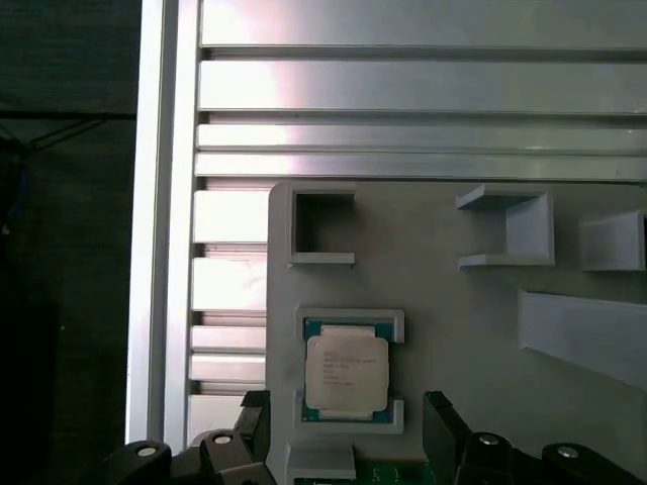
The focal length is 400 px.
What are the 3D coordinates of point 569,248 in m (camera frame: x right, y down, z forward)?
(0.140, 0.001, 0.225)

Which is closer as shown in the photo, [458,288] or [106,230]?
[458,288]

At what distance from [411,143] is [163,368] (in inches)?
7.79

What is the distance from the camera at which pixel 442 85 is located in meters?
0.238

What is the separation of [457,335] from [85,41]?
134.4 centimetres

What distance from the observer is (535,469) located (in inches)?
4.05

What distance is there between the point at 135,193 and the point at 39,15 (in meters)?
1.315

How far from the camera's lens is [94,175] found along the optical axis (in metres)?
1.102

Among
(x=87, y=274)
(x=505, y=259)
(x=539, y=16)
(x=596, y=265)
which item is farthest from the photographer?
(x=87, y=274)

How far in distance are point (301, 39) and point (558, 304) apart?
0.668ft

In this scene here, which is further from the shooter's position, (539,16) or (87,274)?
(87,274)

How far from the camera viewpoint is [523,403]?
22.1cm

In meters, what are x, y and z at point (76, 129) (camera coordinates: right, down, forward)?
(-0.615, -0.293, 0.996)

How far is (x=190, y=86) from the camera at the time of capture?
0.241m

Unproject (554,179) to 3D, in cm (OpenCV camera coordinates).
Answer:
(13.7, -3.9, 23.3)

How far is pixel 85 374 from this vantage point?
106.3 cm

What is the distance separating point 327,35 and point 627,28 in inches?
7.05

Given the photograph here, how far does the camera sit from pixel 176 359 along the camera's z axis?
0.765 feet

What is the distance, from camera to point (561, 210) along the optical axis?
22.7 cm

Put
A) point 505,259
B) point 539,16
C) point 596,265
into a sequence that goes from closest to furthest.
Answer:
point 505,259 → point 596,265 → point 539,16

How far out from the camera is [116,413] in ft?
3.469

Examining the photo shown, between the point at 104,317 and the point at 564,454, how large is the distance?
117.4 centimetres
